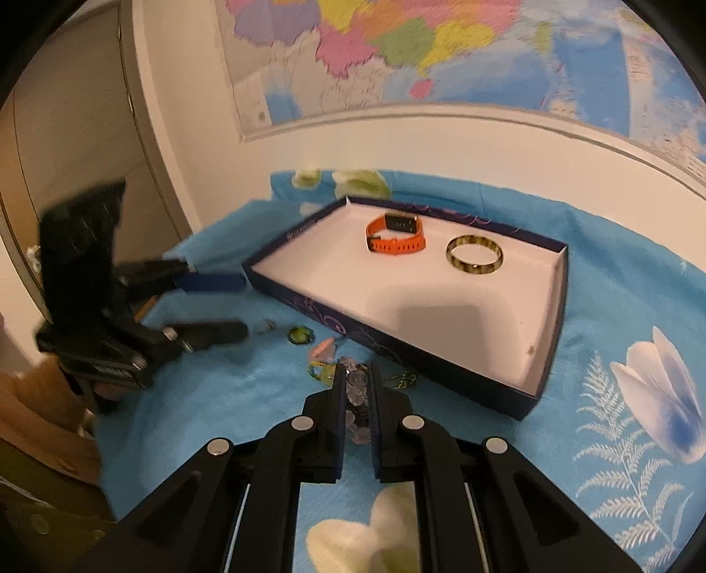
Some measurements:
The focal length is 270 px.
Estimate the true distance between the spot at pixel x=366, y=245 and the spot at pixel x=298, y=437. Give it in centimetres. ~26.2 centimetres
How far away does the spot at pixel x=318, y=506 sit from the point where this was shot? Give it in centimetres. ~12.3 centimetres
From this vantage point, how far off is the spot at pixel x=163, y=251? Give it in centimetres. ~109.1 centimetres
what is distance of the spot at pixel x=566, y=418 to the camera
Give it in centimetres. ~12.6 centimetres
Can you see whether the spot at pixel x=317, y=166 or the spot at pixel x=316, y=288 is farther from the camera? the spot at pixel x=317, y=166
Work out how far the spot at pixel x=298, y=437 is from the camera's viewpoint. Give it in centimetres. ~7.1 centimetres
So how far away from us is the spot at pixel x=366, y=245 in this picture? Give it in centimetres. ~30.8 centimetres
how far the spot at pixel x=566, y=418 from the spot at pixel x=318, y=506
Give it in centimetres. ~16.5 centimetres
